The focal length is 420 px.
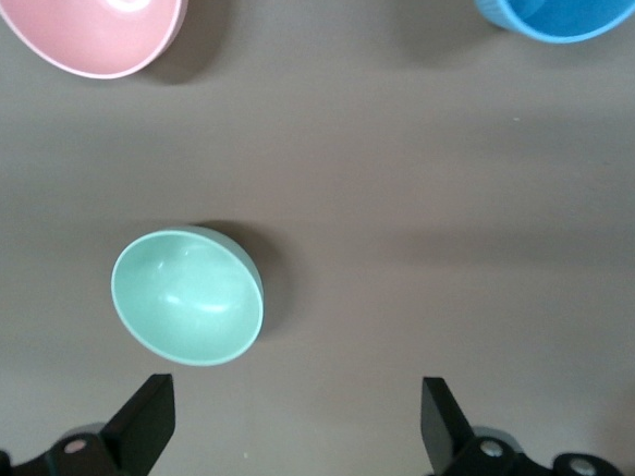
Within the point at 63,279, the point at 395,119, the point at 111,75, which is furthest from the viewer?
the point at 63,279

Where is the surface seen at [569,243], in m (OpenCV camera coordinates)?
(0.224, 0.005, 0.366)

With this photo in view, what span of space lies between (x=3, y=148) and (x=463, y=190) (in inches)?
16.35

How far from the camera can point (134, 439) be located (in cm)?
12.1

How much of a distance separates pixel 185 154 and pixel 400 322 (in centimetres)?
25.8

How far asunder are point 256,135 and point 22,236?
0.267 meters

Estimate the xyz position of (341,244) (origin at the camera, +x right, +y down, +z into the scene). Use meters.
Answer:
(0.022, 0.006, 0.392)

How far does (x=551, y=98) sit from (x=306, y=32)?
0.648ft

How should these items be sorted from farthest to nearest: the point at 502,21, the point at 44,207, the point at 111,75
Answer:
the point at 44,207 > the point at 111,75 > the point at 502,21

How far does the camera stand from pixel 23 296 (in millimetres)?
458

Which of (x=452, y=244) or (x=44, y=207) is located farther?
(x=44, y=207)

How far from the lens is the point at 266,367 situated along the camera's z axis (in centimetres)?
46.2

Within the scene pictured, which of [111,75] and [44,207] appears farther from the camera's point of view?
[44,207]

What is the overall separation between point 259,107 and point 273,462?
0.423 metres

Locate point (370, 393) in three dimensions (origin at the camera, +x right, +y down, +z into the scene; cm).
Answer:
(5.9, 17.1, 46.1)

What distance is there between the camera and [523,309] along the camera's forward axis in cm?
39.8

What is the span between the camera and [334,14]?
31.4cm

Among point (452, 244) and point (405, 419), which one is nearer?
point (452, 244)

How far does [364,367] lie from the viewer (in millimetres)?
447

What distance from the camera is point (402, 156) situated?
1.154 ft

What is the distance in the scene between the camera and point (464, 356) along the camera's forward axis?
42.8cm

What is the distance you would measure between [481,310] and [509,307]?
0.025 meters

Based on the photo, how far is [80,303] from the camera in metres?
0.454
